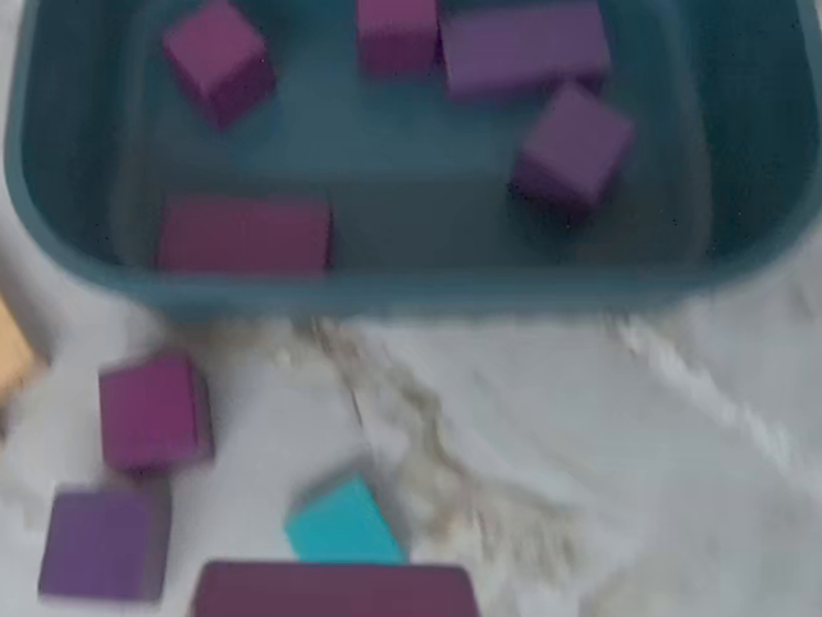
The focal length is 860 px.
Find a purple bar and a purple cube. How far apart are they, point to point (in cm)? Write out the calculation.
Purple bar: pixel (227, 236), depth: about 29.6 cm
Purple cube: pixel (218, 49), depth: about 30.7 cm
Difference in the image plane: about 6.2 cm
Depth difference = 30.7 - 29.6 = 1.1 cm
Distance = sqrt(difference in the image plane^2 + depth difference^2) = sqrt(6.2^2 + 1.1^2) = 6.3 cm
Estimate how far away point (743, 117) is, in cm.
29.1
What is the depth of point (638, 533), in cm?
27.3
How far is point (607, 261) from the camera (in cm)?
30.2
